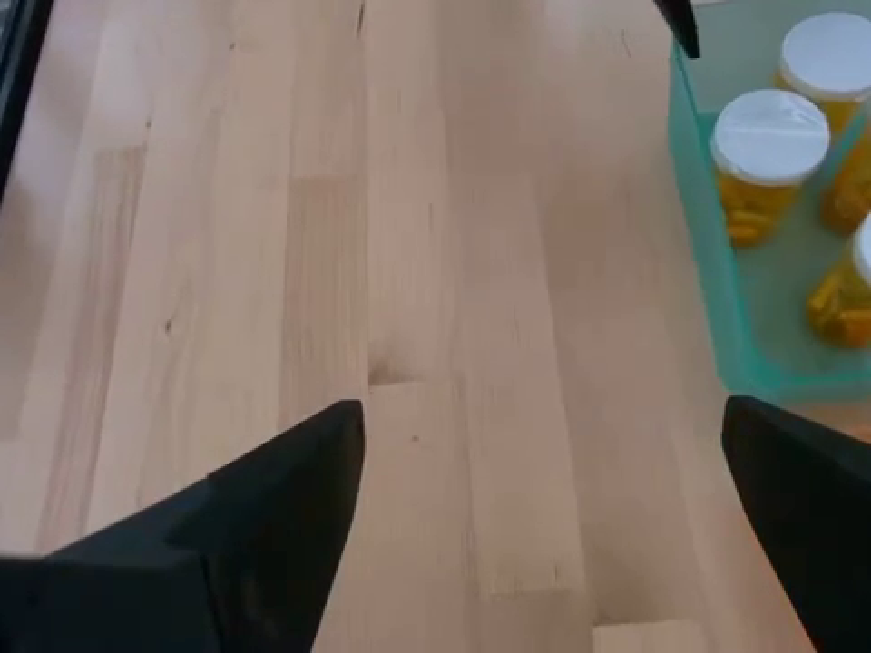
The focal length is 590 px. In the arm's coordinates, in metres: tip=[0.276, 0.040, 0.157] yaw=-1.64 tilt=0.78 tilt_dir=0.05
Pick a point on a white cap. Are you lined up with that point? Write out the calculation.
White cap: pixel (770, 136)
Where the gripper would land if lowered vertically: (554, 519)
Error right in the picture: about 0.095 m
Error up in the picture: about 0.143 m
Picture right, in the arm's axes = (cos(yaw), sin(yaw)) = (cos(-1.64), sin(-1.64)) = (-0.069, -0.998)
Picture up, in the arm's axes = (-sin(yaw), cos(yaw)) = (0.998, -0.069)
Move = error right * picture right + error up * picture up = 0.095 * (-0.069, -0.998) + 0.143 * (0.998, -0.069) = (0.136, -0.105) m
Goal = tip + move = (0.276, 0.040) + (0.136, -0.105) = (0.412, -0.065) m
Length of the move = sqrt(0.136^2 + (-0.105)^2) = 0.172 m
Lined up (within 0.02 m)? 0.172 >= 0.02, so no
